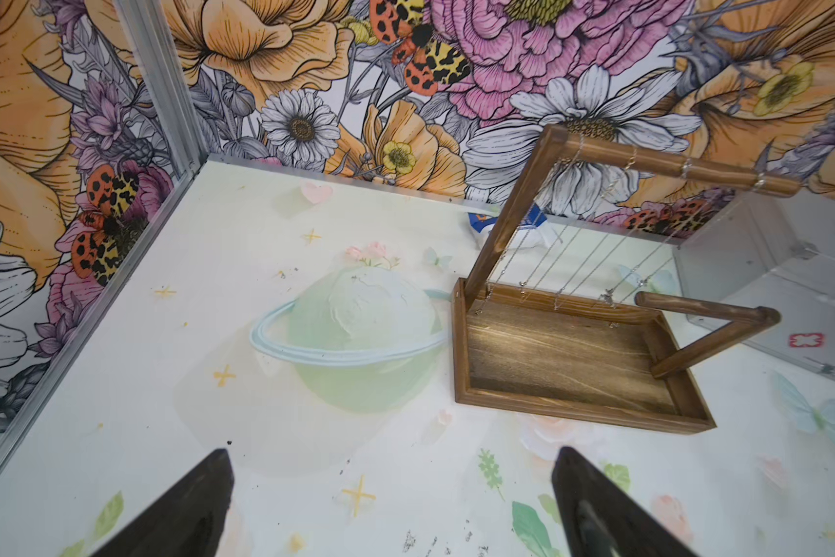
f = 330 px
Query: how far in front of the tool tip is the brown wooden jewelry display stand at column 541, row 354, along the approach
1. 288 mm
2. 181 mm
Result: 1
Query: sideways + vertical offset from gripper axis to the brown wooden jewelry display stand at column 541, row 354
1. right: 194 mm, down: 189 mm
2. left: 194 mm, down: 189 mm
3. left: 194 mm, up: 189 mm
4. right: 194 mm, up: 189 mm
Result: 1
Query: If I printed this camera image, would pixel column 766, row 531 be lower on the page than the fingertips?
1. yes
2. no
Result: 1
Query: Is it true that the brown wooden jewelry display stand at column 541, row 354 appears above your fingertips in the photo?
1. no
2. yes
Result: 2
